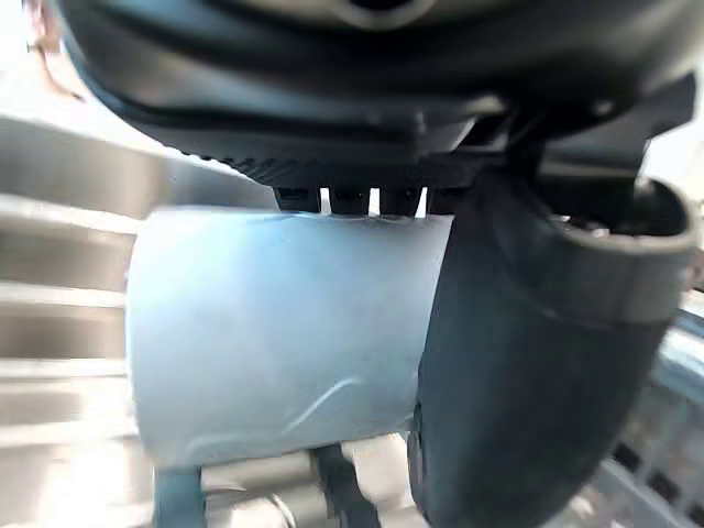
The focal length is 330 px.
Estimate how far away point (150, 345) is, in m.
0.068
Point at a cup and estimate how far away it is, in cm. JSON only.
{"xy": [276, 330], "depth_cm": 7.3}
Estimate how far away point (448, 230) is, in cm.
8.5
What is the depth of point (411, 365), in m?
0.079
